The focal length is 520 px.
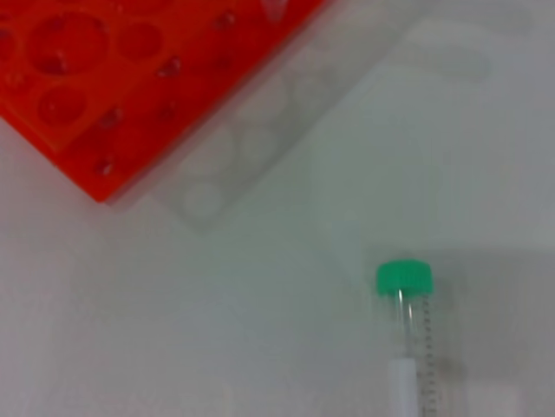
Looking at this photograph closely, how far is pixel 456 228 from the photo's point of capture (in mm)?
206

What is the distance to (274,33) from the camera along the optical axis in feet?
0.706

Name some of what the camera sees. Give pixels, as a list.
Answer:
- test tube [412,339]
